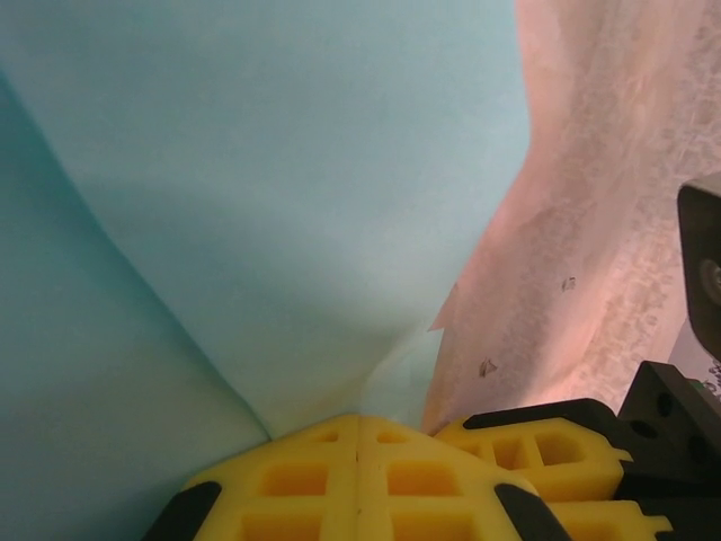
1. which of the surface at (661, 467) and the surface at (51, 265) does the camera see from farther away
That's the surface at (661, 467).
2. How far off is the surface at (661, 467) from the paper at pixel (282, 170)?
About 8.5 cm.
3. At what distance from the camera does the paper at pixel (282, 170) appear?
The depth is 6.1 cm.
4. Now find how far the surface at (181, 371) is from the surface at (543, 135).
Roughly 10.0 cm in a straight line.
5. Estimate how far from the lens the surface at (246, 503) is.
Maybe 5.9 cm.
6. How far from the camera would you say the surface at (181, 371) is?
The depth is 6.0 cm.
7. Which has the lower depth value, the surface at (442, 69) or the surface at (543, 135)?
Looks like the surface at (442, 69).
